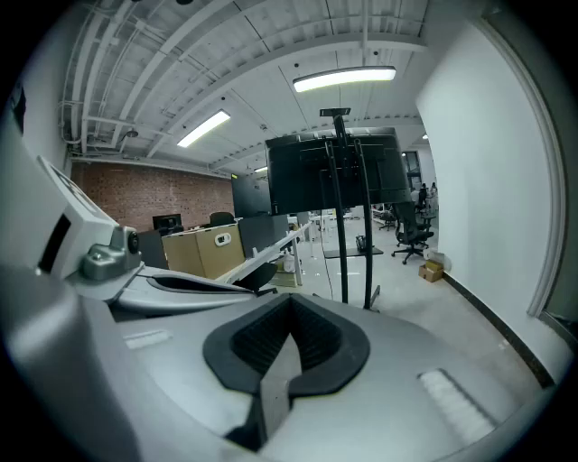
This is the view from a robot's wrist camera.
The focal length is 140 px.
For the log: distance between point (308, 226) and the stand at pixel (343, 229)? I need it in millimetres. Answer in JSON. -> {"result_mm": 1528}
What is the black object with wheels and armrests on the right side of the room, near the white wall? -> It is an office chair.
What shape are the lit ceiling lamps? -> Long, narrow rectangles
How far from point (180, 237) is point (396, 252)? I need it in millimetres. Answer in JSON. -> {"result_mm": 2894}
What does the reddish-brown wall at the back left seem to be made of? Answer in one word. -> Brick
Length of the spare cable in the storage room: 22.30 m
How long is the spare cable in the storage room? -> The spare cable in the storage room is 22.30 m long.
